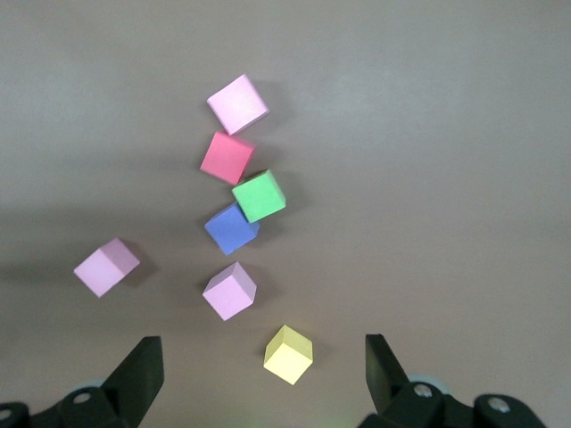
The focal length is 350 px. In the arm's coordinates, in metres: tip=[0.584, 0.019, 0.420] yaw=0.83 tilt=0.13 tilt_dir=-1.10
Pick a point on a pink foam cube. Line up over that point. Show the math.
Pink foam cube: at (230, 292)
Spot straight below the gripper: (290, 190)
Offset right in the image ~ -0.096 m
Offset up in the image ~ -0.154 m
Image right, in the arm's axes = (cos(yaw), sin(yaw)) = (cos(0.83), sin(0.83)) = (0.675, 0.738)
Image up, in the arm's axes = (-sin(yaw), cos(yaw)) = (-0.738, 0.675)
Move = offset right * image right + offset up * image up = -0.096 * (0.675, 0.738) + (-0.154) * (-0.738, 0.675) = (0.049, -0.175) m
Goal = tip + move = (0.584, 0.019) + (0.049, -0.175) = (0.633, -0.156) m
Length of the move = sqrt(0.049**2 + (-0.175)**2) = 0.182 m
Lined up before moving (within 0.02 m)? 0.182 >= 0.02, so no
